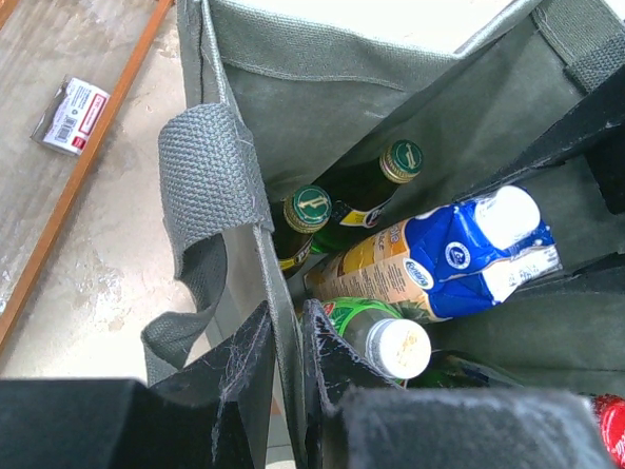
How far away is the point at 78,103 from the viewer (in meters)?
0.377

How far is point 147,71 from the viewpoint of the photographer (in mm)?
430

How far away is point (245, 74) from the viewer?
0.167 metres

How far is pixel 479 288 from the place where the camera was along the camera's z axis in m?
0.213

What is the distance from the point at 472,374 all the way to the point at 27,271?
339mm

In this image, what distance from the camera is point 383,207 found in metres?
0.326

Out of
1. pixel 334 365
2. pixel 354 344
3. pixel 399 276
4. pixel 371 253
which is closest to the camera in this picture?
pixel 334 365

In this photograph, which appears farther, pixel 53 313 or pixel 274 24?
pixel 53 313

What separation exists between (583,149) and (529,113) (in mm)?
57

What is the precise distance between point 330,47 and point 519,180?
138 mm

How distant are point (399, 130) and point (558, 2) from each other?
0.115m

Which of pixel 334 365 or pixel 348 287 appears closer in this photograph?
pixel 334 365

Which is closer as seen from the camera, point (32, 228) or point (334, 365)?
point (334, 365)

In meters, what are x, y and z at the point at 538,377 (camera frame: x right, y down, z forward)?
(0.140, 0.089, 0.251)

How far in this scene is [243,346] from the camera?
0.318 feet

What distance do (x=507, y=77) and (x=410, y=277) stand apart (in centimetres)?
13.3

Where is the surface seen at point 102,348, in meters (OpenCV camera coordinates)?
(-0.182, 0.099, 0.352)

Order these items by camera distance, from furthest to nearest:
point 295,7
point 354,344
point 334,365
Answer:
point 295,7 > point 354,344 > point 334,365

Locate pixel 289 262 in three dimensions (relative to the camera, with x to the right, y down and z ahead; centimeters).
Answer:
(-1.7, 2.1, 30.4)

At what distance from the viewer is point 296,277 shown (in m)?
0.381

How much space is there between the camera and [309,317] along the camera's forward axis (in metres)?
0.121

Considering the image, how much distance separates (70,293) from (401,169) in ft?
0.976

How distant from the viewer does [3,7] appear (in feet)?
0.807
